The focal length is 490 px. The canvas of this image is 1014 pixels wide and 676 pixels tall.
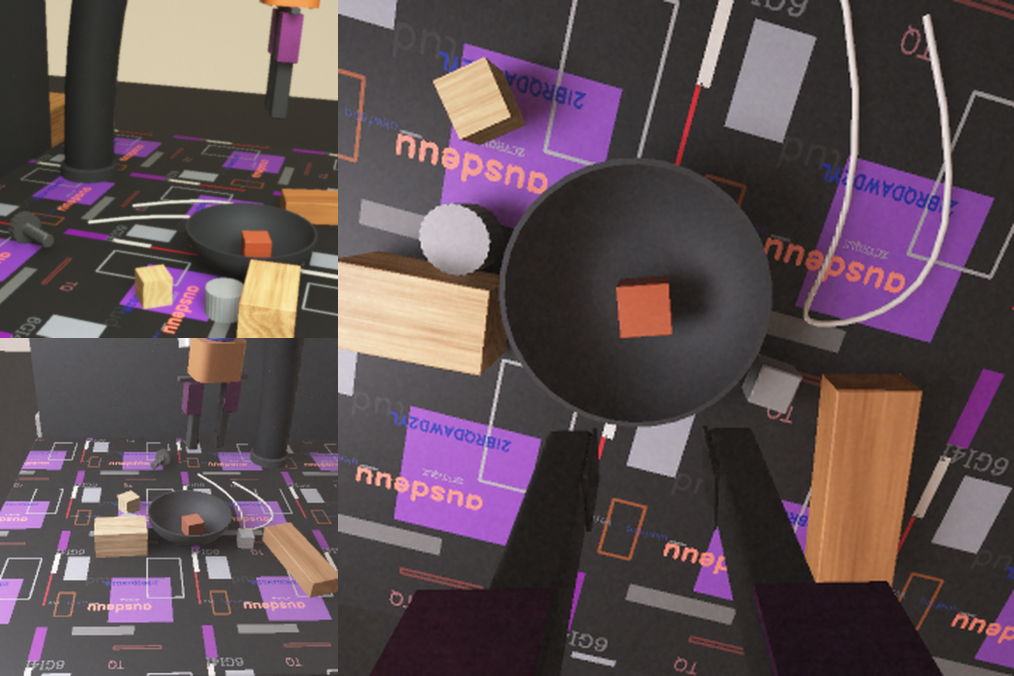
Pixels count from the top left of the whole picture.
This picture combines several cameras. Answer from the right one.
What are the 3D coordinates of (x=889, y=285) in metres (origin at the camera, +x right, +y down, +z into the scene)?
(0.133, -0.032, 0.316)

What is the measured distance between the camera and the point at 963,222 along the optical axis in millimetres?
307

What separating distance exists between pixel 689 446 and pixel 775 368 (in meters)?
0.086

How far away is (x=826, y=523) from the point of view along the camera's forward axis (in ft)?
1.070

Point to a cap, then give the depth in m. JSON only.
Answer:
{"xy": [462, 238], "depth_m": 0.274}

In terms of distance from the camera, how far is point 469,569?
1.200ft

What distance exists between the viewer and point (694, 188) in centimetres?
26.6

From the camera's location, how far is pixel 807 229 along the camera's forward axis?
0.305 m

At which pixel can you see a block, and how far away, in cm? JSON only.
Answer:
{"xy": [645, 307], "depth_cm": 28.0}

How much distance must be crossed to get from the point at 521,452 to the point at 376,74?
24.7cm

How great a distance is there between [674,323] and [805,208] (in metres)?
0.105

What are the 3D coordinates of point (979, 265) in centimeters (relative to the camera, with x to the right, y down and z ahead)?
(18.6, -4.5, 31.4)

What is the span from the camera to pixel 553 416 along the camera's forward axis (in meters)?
0.334

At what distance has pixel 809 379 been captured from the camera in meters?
0.331

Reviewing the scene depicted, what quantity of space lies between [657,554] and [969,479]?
0.226 meters

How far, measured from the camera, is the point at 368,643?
1359mm

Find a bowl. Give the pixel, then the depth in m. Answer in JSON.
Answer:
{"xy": [634, 242], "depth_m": 0.300}
